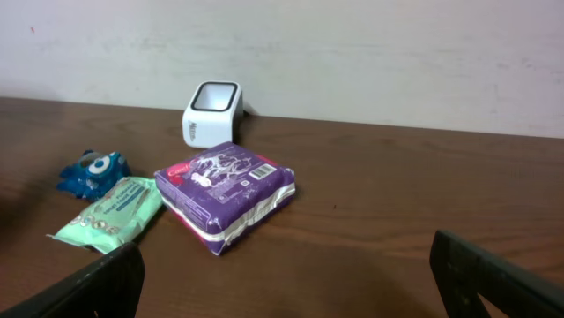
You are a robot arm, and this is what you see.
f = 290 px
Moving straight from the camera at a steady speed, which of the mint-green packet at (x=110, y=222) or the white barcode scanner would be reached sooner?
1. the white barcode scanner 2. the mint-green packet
2
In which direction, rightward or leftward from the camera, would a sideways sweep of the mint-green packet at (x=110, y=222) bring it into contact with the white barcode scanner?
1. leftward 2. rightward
2
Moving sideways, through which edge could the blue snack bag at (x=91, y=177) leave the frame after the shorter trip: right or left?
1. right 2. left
2
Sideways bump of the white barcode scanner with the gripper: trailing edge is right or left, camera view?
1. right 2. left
1
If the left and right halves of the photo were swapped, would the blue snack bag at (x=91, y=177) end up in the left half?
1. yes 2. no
2
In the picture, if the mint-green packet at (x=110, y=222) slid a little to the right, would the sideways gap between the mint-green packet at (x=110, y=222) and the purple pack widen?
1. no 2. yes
1
